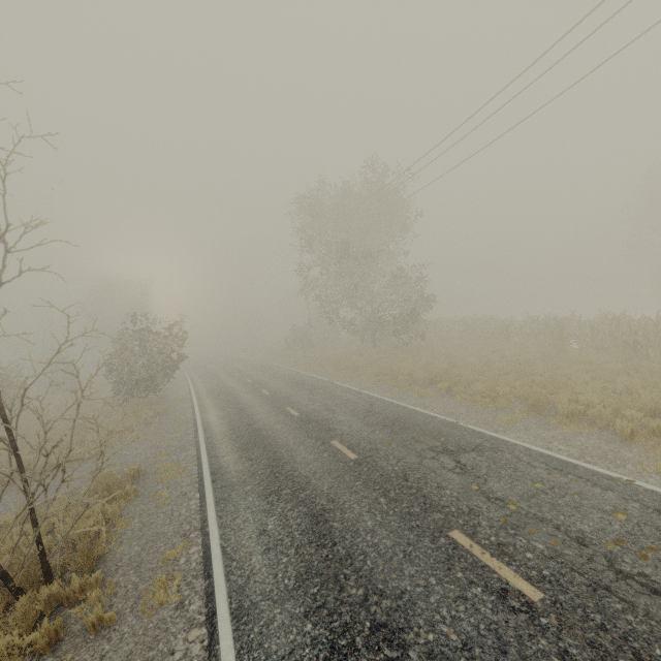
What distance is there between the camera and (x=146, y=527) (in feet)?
25.1

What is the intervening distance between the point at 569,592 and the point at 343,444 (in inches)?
241

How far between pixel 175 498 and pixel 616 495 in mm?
9739

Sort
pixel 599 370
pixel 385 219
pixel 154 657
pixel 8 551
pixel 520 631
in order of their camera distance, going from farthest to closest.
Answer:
pixel 385 219
pixel 599 370
pixel 8 551
pixel 154 657
pixel 520 631

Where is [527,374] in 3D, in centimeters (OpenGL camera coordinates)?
(820, -183, -1378)

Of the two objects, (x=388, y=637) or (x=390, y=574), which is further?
(x=390, y=574)

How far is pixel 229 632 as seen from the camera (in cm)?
448

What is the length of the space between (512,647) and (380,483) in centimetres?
375

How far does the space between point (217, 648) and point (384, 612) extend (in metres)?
2.24

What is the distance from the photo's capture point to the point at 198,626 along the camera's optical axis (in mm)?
4809

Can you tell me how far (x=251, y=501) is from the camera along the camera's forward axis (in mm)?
7586

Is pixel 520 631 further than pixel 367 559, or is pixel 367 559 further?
pixel 367 559

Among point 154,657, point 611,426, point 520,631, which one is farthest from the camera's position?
point 611,426

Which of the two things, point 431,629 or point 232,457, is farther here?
point 232,457

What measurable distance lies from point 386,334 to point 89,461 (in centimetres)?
1853

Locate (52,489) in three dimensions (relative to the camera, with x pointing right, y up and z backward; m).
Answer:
(-9.52, -5.42, -11.30)

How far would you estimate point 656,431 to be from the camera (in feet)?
25.3

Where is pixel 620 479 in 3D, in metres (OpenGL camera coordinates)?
(5.44, -2.80, -6.20)

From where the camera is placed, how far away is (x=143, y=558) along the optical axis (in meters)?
6.59

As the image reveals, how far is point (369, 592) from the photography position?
462 cm

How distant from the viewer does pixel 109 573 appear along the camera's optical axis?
6.30m

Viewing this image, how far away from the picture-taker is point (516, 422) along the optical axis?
977 cm
